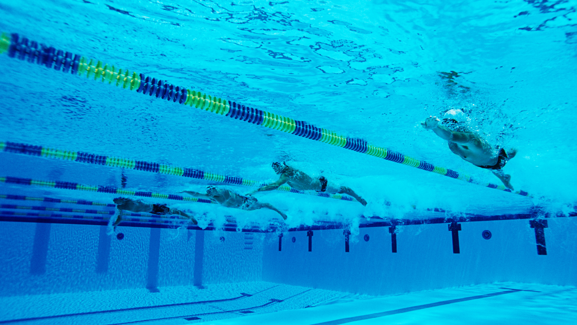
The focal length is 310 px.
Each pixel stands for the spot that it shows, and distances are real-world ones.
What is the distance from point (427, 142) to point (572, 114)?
1913mm

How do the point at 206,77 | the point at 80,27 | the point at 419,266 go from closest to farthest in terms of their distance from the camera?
the point at 80,27, the point at 206,77, the point at 419,266

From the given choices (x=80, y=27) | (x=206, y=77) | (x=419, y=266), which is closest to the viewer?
(x=80, y=27)

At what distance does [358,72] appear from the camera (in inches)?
149

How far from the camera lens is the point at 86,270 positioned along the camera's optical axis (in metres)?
12.8

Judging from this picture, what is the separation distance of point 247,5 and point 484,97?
10.7ft

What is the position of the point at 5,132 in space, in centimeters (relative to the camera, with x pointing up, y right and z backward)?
(51, -476, -523)

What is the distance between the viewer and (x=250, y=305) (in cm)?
1155

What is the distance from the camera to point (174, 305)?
10.9m

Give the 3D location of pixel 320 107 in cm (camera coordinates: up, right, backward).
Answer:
(81, 47, -457)

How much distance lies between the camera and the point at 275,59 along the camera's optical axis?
362 centimetres

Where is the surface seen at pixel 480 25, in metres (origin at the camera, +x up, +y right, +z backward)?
(1.33, 1.86, -3.02)

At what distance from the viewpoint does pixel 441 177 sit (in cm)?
715

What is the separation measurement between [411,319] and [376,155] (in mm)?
3014

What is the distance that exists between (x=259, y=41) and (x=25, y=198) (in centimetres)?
1080

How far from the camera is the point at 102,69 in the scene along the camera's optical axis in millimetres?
2996

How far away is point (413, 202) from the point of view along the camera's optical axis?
8984mm

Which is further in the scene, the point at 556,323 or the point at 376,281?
the point at 376,281

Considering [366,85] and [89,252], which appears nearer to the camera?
[366,85]

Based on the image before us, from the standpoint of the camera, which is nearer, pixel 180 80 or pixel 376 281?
pixel 180 80

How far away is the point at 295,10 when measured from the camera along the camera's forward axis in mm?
2947

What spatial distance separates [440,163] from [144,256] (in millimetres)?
13354

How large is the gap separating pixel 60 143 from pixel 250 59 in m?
4.28
